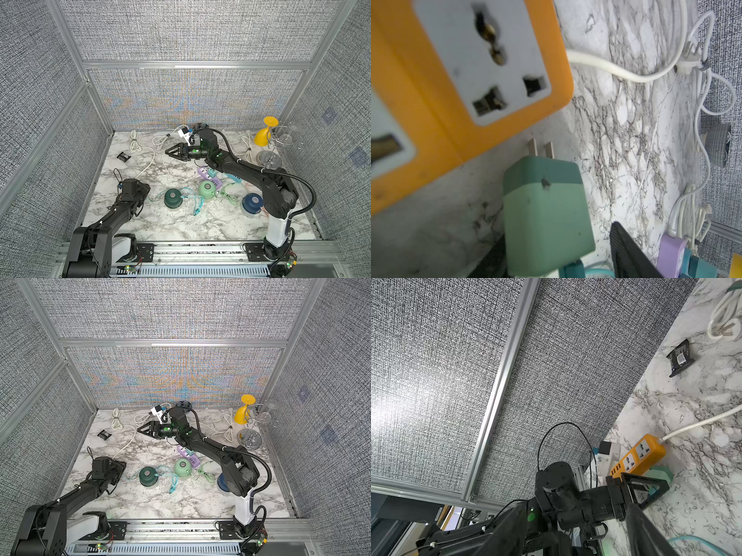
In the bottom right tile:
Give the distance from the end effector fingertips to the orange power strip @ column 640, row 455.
328 mm
